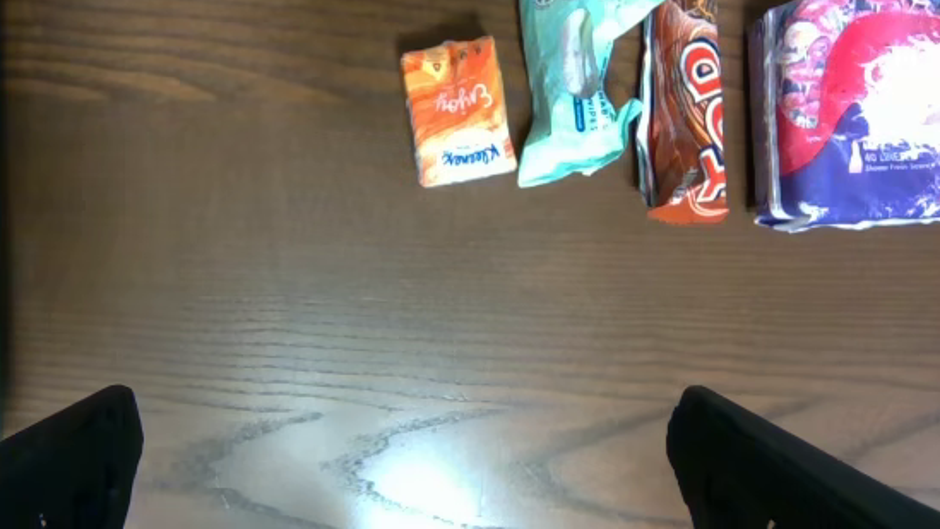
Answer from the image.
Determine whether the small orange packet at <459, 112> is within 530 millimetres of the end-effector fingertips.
Yep.
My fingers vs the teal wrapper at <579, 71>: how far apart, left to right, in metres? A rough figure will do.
Right by 0.09 metres.
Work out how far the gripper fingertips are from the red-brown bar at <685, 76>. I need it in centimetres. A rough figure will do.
28 centimetres.
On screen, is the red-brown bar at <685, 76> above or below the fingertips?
Above.
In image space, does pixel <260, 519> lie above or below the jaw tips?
Below.
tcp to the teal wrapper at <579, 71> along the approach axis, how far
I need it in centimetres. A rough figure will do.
22 centimetres.
